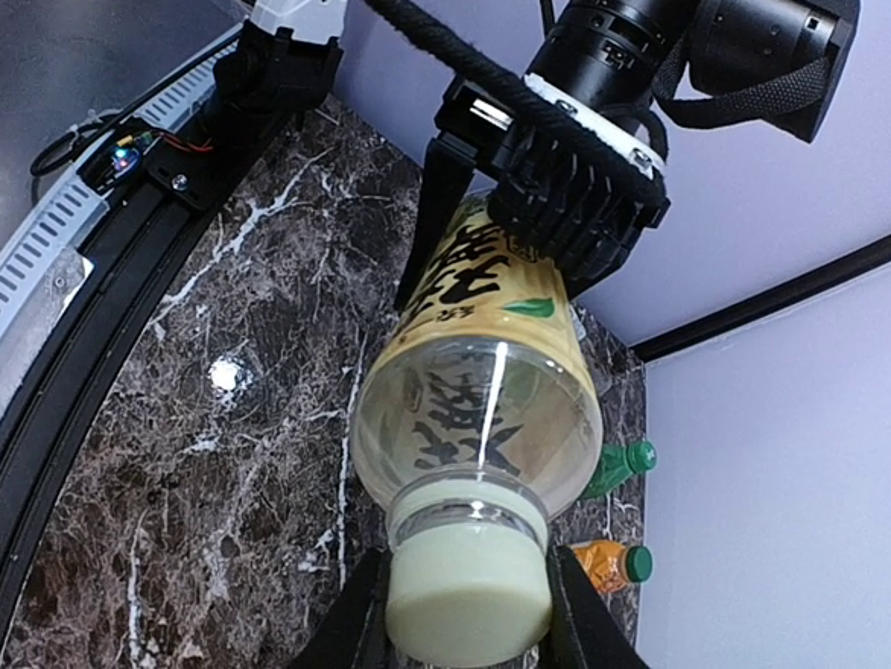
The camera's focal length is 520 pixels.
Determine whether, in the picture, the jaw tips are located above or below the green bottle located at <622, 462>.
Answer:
below
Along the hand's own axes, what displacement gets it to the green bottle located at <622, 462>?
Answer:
right 152 mm / down 262 mm / forward 309 mm
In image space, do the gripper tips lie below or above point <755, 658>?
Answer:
above
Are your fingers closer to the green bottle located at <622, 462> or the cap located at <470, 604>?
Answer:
cap
